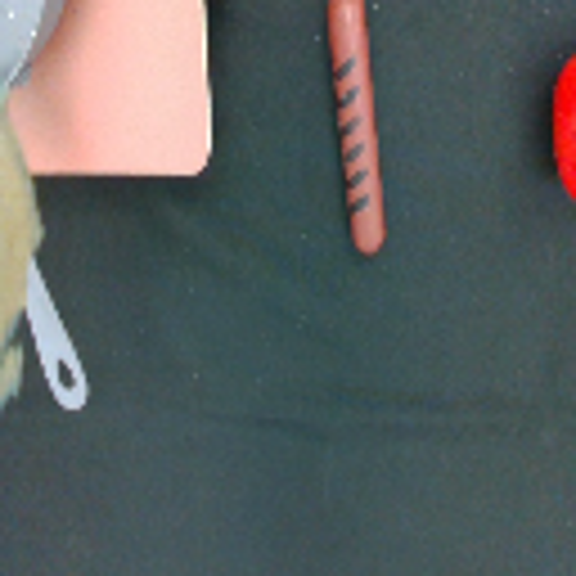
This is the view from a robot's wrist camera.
Prompt: What's the distance to the sausage @ x=353, y=123 from the camera position? A rough figure will do.
Response: 30 cm

Prompt: The tomato @ x=564, y=123 is less than 15 cm from camera, true?
Response: nope

Prompt: I'd like to know the distance between the tomato @ x=564, y=123 and the point at x=479, y=33. A rough figure will do.
Response: 6 cm

Prompt: Along the viewing direction, how far away is the point at x=348, y=537? A rough figure will do.
Response: 41 cm

Prompt: i need the depth for the point at x=83, y=443
A rough figure will do.
Response: 38 cm

Prompt: What's the as-the-crow-flies distance from the point at x=173, y=164 to the sausage @ x=353, y=123? A rough figure will do.
Response: 10 cm

